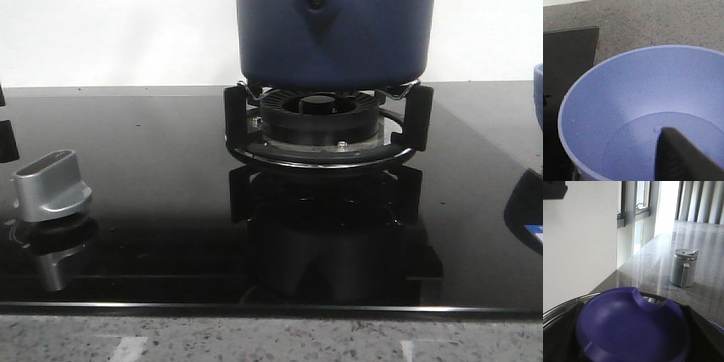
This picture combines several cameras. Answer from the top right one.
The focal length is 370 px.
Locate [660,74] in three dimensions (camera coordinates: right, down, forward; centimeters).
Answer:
(2.4, -1.5, 33.6)

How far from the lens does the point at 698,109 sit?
1.108ft

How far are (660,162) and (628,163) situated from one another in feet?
0.675

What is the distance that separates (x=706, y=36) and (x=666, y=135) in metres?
0.371

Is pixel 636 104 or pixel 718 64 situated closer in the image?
pixel 718 64

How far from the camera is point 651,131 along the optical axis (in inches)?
13.28

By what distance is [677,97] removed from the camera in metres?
0.345

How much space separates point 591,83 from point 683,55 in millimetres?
84

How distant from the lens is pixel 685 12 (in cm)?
51.7

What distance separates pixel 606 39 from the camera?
49.3cm

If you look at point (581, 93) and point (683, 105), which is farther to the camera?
point (683, 105)

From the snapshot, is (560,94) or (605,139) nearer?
(605,139)

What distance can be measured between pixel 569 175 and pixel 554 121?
71mm

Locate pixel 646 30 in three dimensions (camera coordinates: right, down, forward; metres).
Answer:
(0.018, -0.079, 0.495)

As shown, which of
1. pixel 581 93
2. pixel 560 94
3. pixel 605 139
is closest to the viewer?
pixel 581 93

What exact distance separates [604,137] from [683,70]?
0.089 meters

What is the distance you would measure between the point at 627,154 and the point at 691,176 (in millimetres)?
236

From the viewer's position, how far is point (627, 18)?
0.526 meters

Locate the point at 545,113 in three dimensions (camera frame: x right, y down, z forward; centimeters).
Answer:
(-9.2, 2.4, 38.5)

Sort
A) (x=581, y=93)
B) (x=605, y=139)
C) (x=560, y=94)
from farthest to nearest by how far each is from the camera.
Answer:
(x=560, y=94) → (x=605, y=139) → (x=581, y=93)

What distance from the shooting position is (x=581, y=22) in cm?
53.7

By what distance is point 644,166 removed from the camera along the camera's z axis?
1.020 ft

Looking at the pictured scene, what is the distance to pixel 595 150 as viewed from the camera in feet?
1.027
